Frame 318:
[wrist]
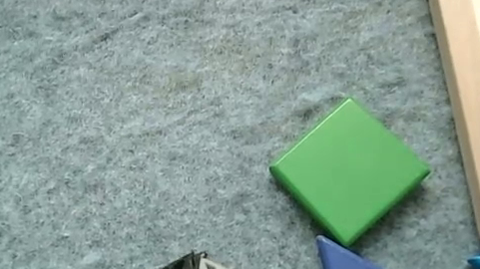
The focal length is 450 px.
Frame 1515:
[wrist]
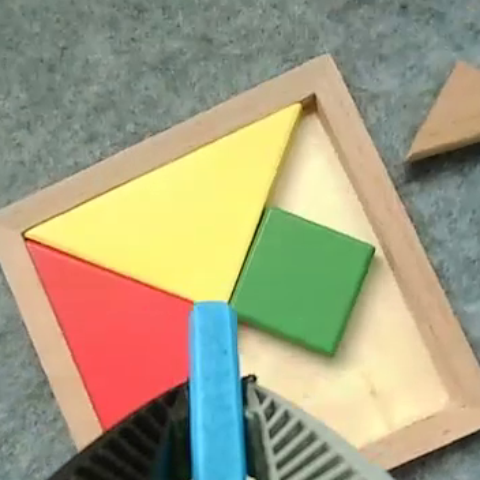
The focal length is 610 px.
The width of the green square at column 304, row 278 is four centimetres.
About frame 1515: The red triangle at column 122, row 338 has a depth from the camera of nineteen centimetres.
